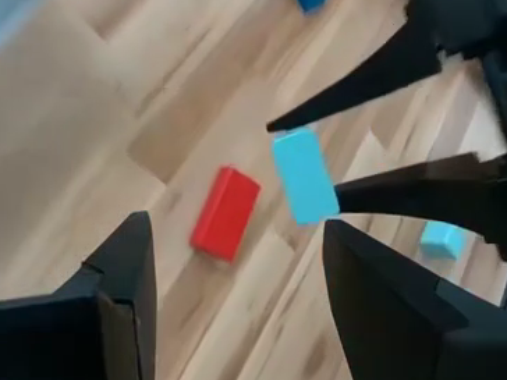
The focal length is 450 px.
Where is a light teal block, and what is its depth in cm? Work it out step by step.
Position in the image: (442, 244)
Endpoints: (421, 239), (464, 241)
Span in the image = √((464 − 421)² + (241 − 239)²) = 43 px
Physical span ≈ 4.3 cm
Distance from the camera = focal length × physical span ÷ span in the image = 450 × 4.3 ÷ 43 = 45.0 cm
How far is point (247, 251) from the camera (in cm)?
34.2
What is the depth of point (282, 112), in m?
0.368
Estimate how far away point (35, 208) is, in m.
0.258
